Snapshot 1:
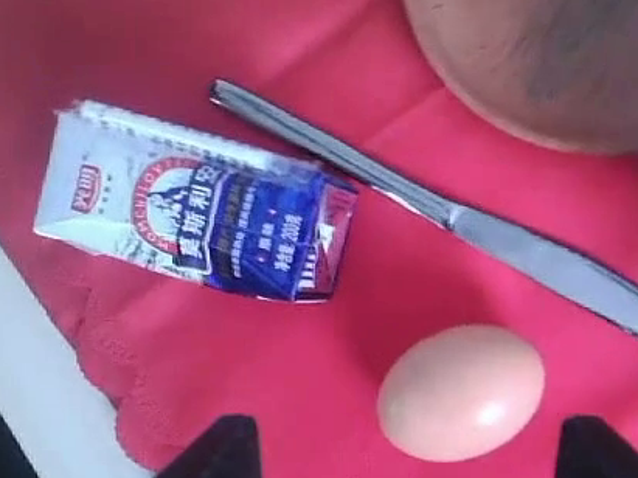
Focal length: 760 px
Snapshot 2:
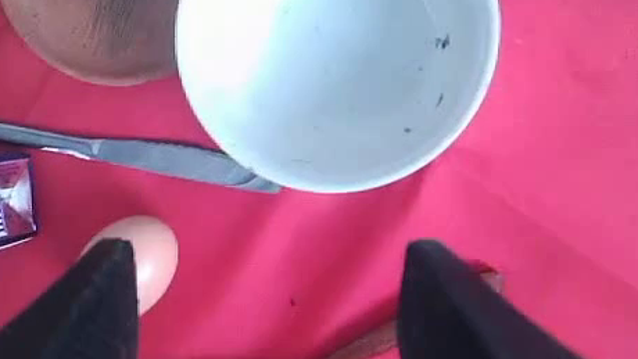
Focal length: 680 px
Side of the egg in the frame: left.
